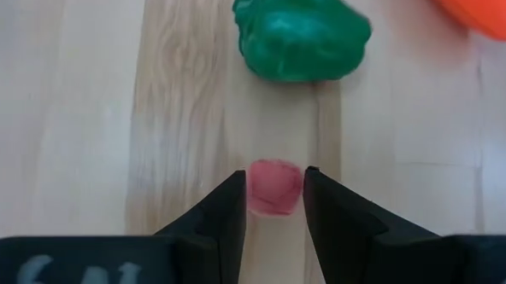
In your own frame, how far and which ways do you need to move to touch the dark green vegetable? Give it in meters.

It needs 0.010 meters to the right, 0.057 meters up and 0.015 meters forward.

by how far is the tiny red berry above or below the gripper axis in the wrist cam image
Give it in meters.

Roughly 0.011 meters down.

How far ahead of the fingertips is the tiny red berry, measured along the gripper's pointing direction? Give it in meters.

0.015 meters.

